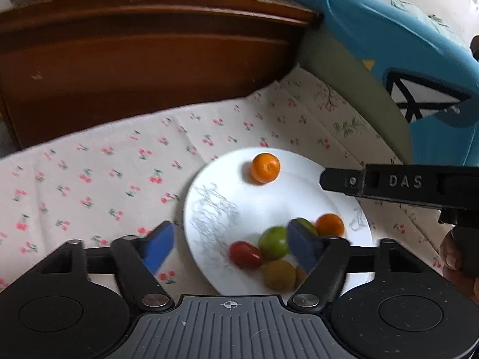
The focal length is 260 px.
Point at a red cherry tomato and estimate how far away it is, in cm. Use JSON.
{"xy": [245, 255], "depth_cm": 20.8}
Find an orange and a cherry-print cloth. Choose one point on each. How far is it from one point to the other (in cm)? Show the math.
Orange: at (266, 165), depth ≈ 27.6 cm
Cherry-print cloth: at (97, 185), depth ≈ 24.0 cm
Gap in the image plane ≈ 17.7 cm
Depth gap = 27.6 − 24.0 = 3.6 cm
Distance = √(gap in the image plane² + depth gap²) = √(17.7² + 3.6²) = 18.1 cm
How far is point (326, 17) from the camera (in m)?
0.33
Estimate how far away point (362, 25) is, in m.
0.28
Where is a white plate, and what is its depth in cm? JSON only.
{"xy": [227, 208], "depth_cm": 25.6}
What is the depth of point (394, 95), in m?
0.26
